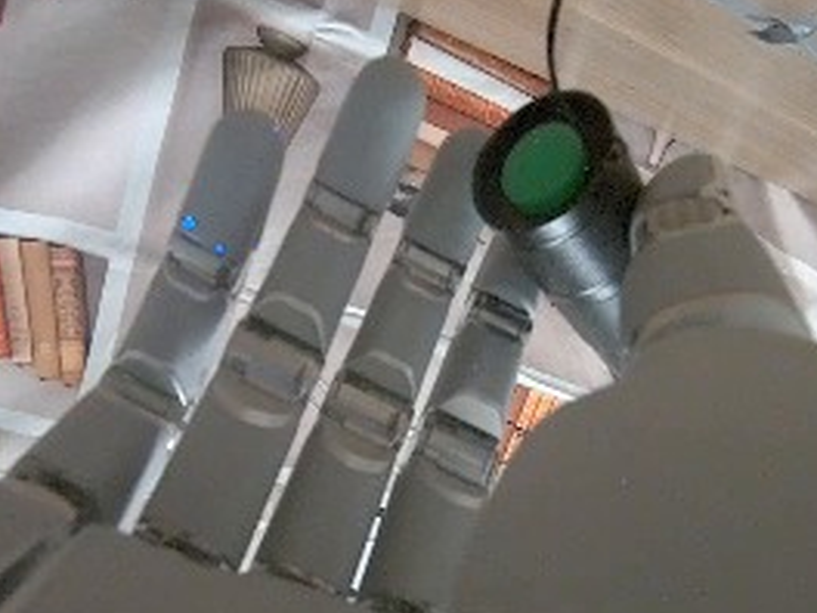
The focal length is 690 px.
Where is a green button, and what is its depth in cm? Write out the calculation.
Location: (543, 171)
Edge pixels: (519, 143), (574, 198)
Apparent size = sqrt((574 - 519)^2 + (198 - 143)^2) = 78 px
True size: about 1.4 cm
Depth = focal length * true size / apparent size = 690 * 1.4 / 78 = 12.4 cm
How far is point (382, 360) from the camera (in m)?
0.131
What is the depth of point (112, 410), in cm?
11.3
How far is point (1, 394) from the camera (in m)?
0.579
